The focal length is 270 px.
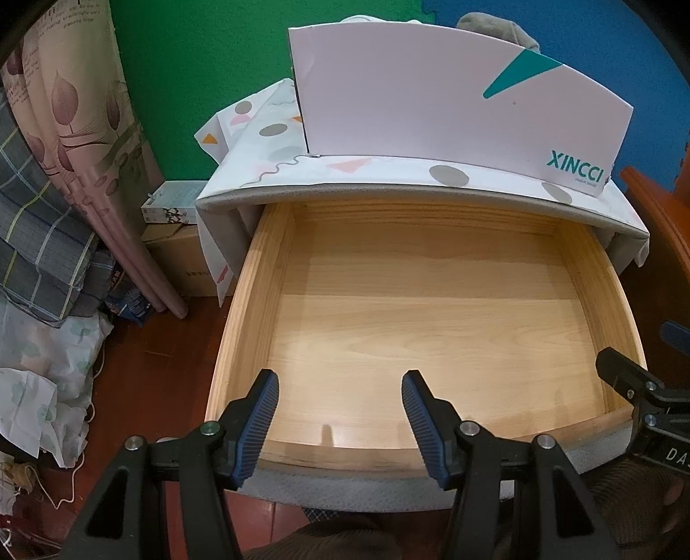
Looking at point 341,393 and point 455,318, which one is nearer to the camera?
point 341,393

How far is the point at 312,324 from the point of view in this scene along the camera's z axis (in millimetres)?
280

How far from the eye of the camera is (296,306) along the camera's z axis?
0.966 feet

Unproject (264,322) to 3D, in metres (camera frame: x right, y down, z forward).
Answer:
(-0.077, 0.040, 0.254)

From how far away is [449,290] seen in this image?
296mm

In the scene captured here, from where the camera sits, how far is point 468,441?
64 mm

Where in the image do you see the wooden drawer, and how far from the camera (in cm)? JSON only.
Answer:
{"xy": [255, 279], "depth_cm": 23.3}

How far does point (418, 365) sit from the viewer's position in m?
0.248

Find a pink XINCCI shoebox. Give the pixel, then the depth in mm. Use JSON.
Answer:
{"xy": [433, 101], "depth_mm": 164}

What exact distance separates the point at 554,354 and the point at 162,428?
0.782m

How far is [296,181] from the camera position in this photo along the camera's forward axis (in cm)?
19.5

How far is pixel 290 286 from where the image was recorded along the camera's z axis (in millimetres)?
310

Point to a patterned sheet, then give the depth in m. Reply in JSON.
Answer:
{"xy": [273, 132], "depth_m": 0.260}

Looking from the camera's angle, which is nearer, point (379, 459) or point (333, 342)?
point (379, 459)

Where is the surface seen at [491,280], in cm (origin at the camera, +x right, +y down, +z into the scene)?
(17.8, -0.2, 30.0)

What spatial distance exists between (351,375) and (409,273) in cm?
13.6

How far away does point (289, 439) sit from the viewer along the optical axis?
21.1 centimetres

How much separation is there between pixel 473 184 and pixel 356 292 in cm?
16.9

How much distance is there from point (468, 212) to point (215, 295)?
2.107ft

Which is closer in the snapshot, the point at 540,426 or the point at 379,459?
the point at 379,459
